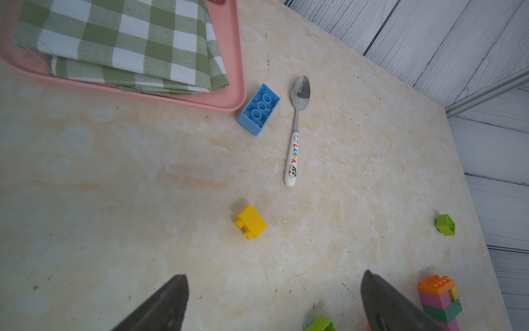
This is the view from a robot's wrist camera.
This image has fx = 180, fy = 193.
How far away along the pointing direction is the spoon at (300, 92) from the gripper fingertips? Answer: Roughly 10.5 inches.
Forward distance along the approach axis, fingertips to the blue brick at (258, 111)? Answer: Roughly 7.5 inches.
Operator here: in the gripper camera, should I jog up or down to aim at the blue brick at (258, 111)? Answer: Up.
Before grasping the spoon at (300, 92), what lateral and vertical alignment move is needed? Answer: Right by 1.9 inches; up by 2.5 inches.
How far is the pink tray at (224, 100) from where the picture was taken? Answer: Roughly 9.7 inches.
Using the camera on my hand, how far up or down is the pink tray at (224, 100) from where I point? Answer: Up by 2.4 inches.
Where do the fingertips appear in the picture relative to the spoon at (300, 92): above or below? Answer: Below.
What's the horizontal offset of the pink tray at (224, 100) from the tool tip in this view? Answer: Left by 2.4 inches.
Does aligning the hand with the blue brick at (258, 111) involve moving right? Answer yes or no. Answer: No.
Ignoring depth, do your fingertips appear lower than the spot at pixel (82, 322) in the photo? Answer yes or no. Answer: No.
